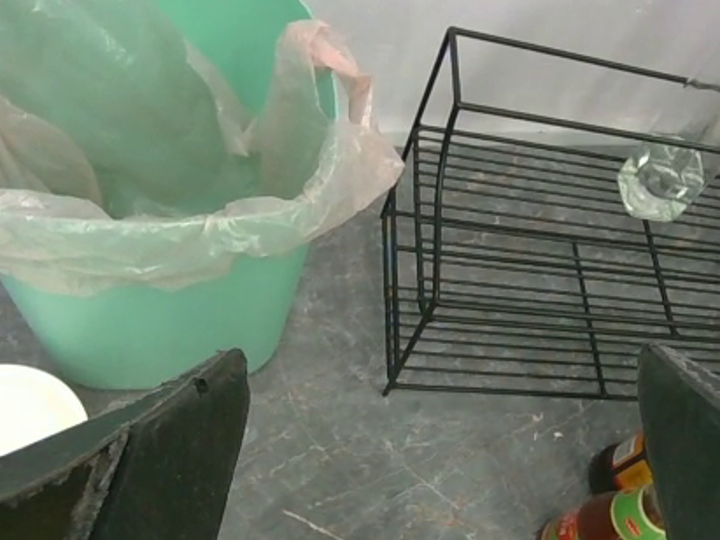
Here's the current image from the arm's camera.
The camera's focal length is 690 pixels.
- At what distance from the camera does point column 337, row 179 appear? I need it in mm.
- 398mm
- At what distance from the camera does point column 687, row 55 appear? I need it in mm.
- 784mm
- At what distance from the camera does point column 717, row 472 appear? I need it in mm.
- 98mm
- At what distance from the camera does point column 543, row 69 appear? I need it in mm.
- 766mm
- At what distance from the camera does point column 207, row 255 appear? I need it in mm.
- 369mm
